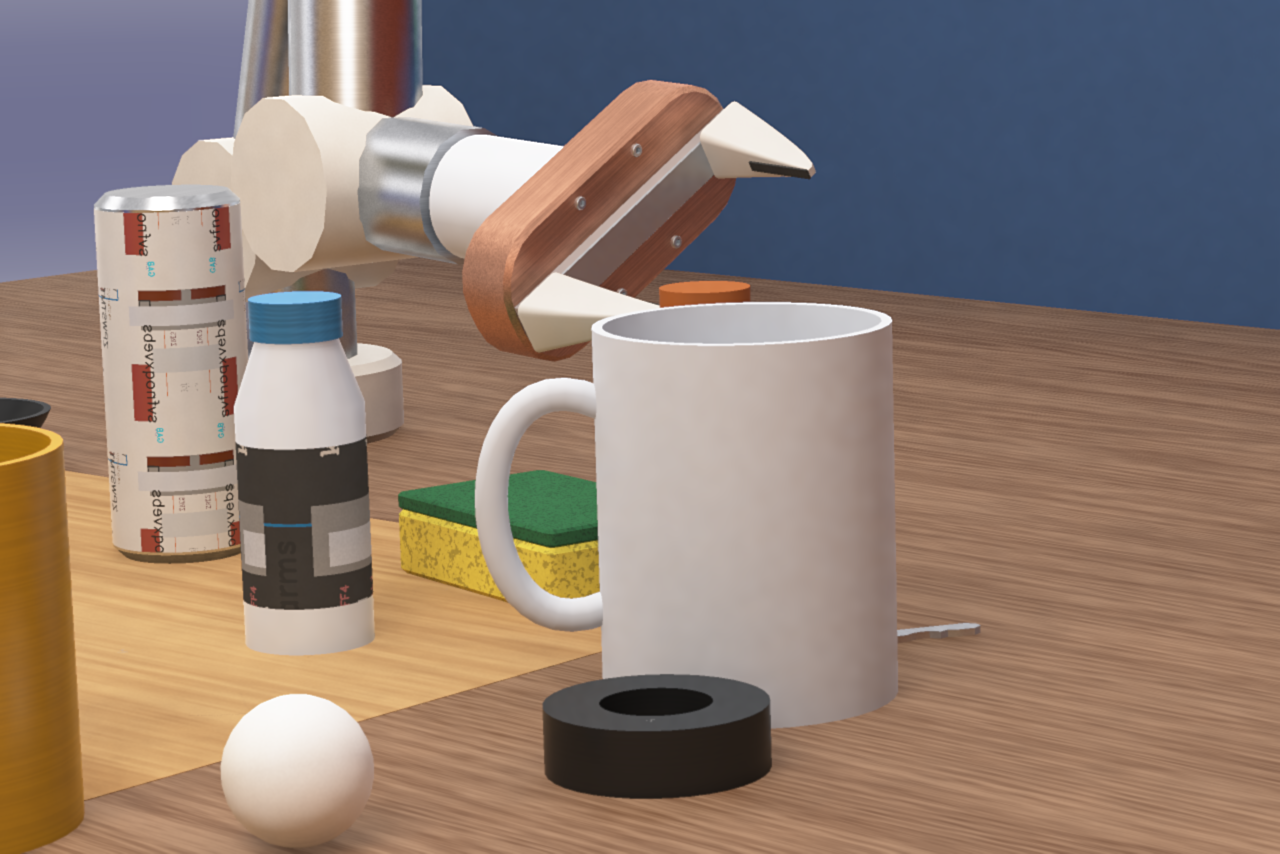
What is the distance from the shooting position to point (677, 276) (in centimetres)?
203.6

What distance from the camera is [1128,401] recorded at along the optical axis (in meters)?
1.556

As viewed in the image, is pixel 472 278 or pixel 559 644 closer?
pixel 559 644

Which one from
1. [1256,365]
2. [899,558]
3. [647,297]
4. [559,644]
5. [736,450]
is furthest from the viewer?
[647,297]

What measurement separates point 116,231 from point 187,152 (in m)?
0.262

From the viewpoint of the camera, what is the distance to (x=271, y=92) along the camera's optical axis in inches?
57.84

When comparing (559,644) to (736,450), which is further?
(559,644)

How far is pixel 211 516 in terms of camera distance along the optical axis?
126.1 cm

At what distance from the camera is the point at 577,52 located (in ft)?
6.886

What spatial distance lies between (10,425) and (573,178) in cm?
39.0

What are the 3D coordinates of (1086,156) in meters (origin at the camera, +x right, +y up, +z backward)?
(0.236, 0.143, -1.831)

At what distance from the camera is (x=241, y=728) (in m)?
0.896

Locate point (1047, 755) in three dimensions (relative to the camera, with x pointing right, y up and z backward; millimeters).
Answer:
(114, -92, -973)

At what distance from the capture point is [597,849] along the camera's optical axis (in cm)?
89.6

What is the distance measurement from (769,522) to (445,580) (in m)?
0.238

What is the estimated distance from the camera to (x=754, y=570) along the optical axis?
100.2 cm

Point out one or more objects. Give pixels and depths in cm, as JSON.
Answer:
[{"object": "mug", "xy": [729, 501], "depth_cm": 99.9}, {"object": "ball", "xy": [297, 771], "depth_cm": 88.4}]

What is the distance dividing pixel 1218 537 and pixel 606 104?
0.891 metres
